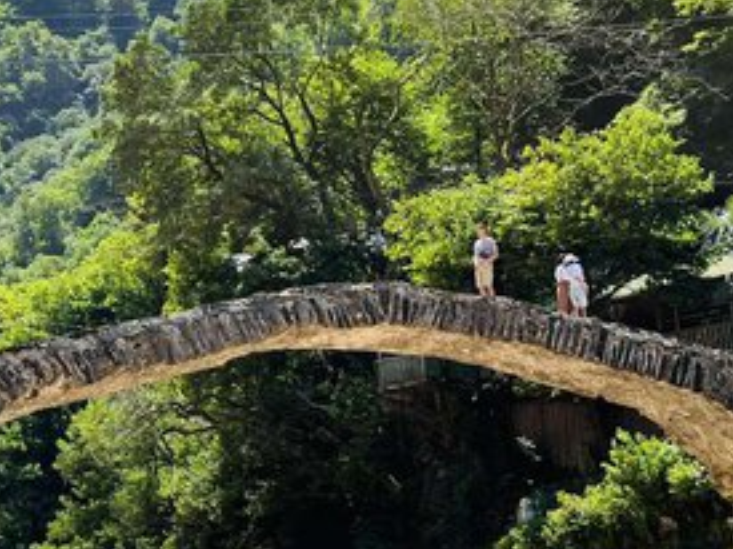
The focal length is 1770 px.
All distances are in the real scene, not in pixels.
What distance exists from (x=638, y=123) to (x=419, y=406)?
23.3 ft

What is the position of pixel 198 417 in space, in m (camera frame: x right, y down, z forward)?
(-3.55, 3.01, 37.26)

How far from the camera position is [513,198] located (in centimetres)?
2985

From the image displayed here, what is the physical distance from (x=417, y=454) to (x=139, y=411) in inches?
307

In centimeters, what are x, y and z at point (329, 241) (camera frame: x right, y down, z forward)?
(-70, -62, 3320)

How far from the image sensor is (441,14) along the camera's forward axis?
3413 centimetres

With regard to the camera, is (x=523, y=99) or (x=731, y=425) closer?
(x=731, y=425)

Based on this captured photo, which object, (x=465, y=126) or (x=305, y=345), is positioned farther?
(x=465, y=126)

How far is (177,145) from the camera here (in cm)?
3437

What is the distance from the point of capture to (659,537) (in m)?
24.9

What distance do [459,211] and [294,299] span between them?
11.4 meters

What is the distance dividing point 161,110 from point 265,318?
1588 centimetres

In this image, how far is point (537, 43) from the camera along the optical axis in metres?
34.4

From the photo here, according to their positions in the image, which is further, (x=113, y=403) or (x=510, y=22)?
(x=113, y=403)

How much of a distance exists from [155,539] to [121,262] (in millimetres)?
7666

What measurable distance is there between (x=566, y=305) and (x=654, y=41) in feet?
52.2

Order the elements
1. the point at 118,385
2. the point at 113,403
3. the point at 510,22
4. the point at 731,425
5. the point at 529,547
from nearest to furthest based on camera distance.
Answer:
the point at 118,385 → the point at 731,425 → the point at 529,547 → the point at 510,22 → the point at 113,403

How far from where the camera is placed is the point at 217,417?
34.5 meters

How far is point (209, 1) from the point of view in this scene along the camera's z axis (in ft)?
113

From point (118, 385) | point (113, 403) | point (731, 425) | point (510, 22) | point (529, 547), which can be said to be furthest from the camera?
point (113, 403)

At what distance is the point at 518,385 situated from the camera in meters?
31.4

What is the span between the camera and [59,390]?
57.1 feet

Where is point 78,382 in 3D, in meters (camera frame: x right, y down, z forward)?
(-2.86, 1.07, 17.48)
